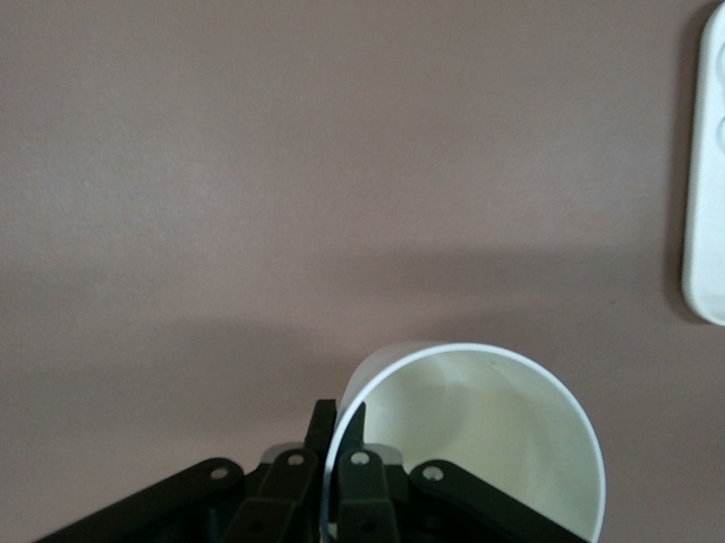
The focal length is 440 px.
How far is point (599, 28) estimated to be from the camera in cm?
28.6

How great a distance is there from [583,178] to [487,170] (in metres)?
0.067

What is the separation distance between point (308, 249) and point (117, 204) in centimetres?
12.1

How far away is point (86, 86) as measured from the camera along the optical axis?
262 millimetres

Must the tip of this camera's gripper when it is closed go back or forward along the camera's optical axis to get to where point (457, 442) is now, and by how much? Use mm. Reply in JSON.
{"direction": "forward", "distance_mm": 42}

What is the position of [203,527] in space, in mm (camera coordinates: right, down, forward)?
(-38, 59, 103)

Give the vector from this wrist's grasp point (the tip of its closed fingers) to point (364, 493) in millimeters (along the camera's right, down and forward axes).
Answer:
(10, -13, -65)

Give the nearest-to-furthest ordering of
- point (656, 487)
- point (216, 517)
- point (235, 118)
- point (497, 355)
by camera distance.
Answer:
point (216, 517), point (497, 355), point (235, 118), point (656, 487)

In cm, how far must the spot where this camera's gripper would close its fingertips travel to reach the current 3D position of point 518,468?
7.5

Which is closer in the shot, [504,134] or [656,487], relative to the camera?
[504,134]

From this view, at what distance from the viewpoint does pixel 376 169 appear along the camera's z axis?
282 millimetres

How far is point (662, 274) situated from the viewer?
1.004 feet

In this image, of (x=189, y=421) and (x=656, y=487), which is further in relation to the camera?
(x=656, y=487)

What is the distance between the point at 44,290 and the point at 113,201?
7.0cm

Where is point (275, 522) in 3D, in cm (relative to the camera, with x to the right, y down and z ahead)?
(-1.8, 4.9, 8.6)

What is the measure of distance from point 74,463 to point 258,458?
0.118m

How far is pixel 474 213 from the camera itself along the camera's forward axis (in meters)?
0.290

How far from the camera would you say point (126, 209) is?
0.887 feet

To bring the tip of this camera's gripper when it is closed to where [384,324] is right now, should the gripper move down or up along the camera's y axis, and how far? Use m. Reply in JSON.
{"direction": "up", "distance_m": 0.031}

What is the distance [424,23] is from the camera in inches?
10.86

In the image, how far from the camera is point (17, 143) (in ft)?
0.858

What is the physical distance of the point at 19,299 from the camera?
0.885 ft

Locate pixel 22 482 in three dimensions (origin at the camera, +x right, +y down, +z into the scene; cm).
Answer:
(-22.1, 13.2, 28.0)

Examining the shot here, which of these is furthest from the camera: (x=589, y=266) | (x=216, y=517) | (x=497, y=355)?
(x=589, y=266)

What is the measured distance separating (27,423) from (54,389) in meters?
0.028

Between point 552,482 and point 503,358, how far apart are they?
5.1 cm

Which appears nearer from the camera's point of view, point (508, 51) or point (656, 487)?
point (508, 51)
